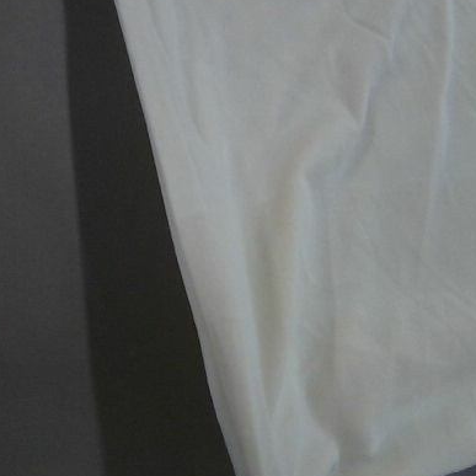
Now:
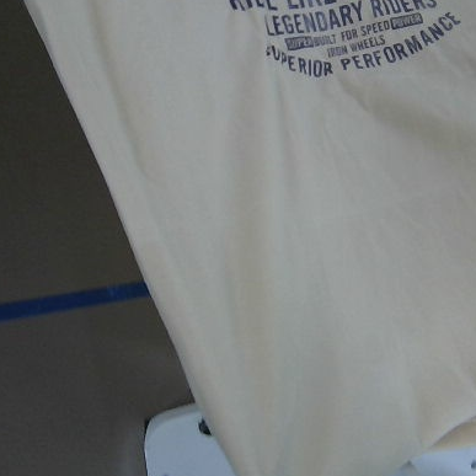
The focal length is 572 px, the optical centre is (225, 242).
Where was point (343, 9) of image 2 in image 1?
out of view
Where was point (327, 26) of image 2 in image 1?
out of view
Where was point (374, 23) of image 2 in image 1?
out of view
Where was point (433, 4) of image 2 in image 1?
out of view
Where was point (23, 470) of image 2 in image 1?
out of view
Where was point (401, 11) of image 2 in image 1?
out of view
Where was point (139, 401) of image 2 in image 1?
out of view
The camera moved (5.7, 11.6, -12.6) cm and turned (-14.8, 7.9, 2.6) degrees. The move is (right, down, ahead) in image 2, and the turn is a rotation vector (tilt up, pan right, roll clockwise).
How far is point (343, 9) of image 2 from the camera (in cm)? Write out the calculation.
Match in image 1: out of view, so can't triangulate
Depth ≈ 34.8 cm
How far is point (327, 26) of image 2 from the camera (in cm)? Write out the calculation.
Match in image 1: out of view, so can't triangulate
Depth ≈ 34.5 cm
